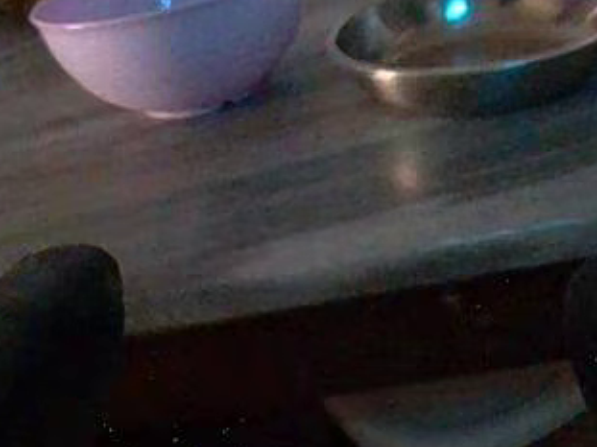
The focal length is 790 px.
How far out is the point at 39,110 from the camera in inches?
18.85

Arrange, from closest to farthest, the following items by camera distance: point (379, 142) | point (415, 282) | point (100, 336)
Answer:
point (100, 336) < point (415, 282) < point (379, 142)

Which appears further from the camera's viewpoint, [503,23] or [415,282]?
[503,23]

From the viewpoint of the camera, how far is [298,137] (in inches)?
14.59

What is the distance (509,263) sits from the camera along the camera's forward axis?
0.274 meters

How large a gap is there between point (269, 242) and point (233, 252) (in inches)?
0.57

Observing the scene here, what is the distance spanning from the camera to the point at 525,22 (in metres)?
0.407

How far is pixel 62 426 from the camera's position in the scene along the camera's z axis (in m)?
0.078

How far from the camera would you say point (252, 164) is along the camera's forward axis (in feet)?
1.174

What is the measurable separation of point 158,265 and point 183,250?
0.040 feet

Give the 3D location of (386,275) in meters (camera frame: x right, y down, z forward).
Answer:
(0.031, 0.019, 0.276)

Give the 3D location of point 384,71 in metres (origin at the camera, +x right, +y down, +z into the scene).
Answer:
(0.038, -0.067, 0.348)

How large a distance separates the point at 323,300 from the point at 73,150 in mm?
194

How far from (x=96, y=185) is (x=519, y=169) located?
193 mm

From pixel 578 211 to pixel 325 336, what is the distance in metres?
0.100

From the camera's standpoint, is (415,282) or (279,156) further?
(279,156)

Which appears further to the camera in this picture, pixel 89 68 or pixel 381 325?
pixel 89 68

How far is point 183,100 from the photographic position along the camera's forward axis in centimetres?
40.4

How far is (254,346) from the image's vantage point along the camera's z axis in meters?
0.288

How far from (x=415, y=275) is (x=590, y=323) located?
0.179 m

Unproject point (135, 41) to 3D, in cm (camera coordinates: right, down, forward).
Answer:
(-7.6, -8.5, 36.9)

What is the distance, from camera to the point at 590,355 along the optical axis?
0.095 meters

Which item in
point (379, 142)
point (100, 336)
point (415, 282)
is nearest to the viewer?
point (100, 336)
